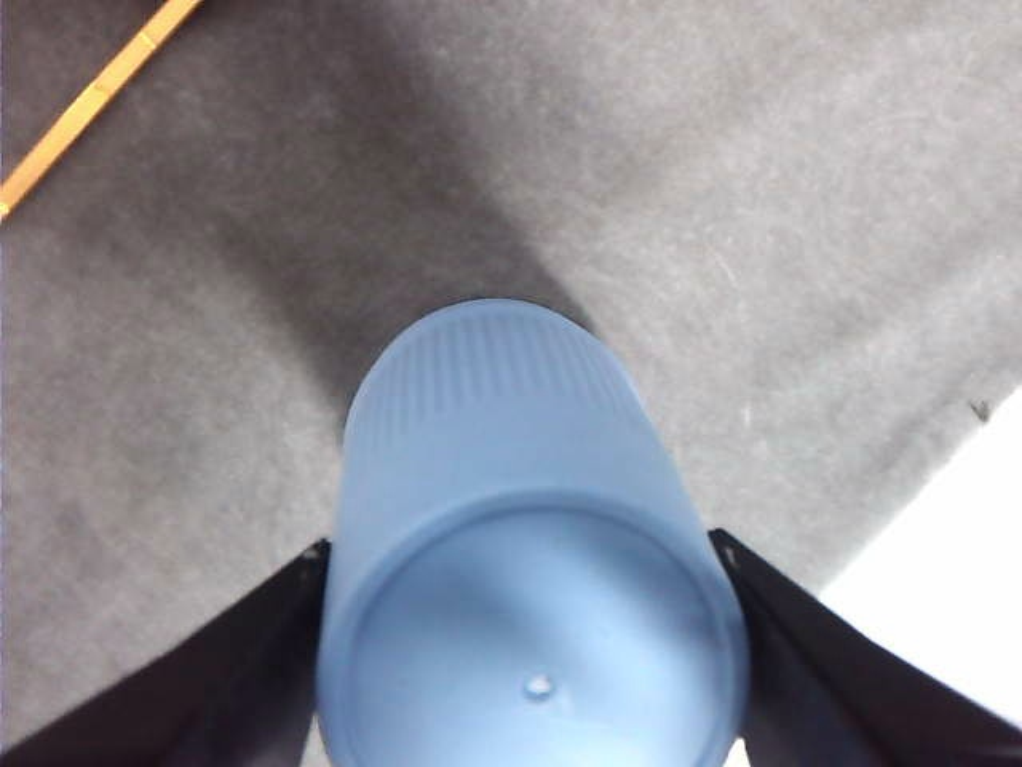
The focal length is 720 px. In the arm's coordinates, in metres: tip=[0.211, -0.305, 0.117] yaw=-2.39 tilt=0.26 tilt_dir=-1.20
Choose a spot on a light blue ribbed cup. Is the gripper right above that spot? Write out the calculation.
Light blue ribbed cup: pixel (530, 611)
Spot straight below the gripper: (528, 558)
Error right in the picture ≈ -0.003 m
Error up in the picture ≈ 0.004 m
Picture right, in the arm's axes = (cos(yaw), sin(yaw)) = (cos(-2.39), sin(-2.39)) = (-0.731, -0.683)
Picture up, in the arm's axes = (-sin(yaw), cos(yaw)) = (0.683, -0.731)
Move = error right × picture right + error up × picture up = -0.003 × (-0.731, -0.683) + 0.004 × (0.683, -0.731) = (0.005, -0.001) m
Target = tip + move = (0.211, -0.305) + (0.005, -0.001) = (0.216, -0.306) m
Length of the move = √(0.005² + (-0.001)²) = 0.005 m
Lined up (within 0.02 m)? 0.005 < 0.02, so yes
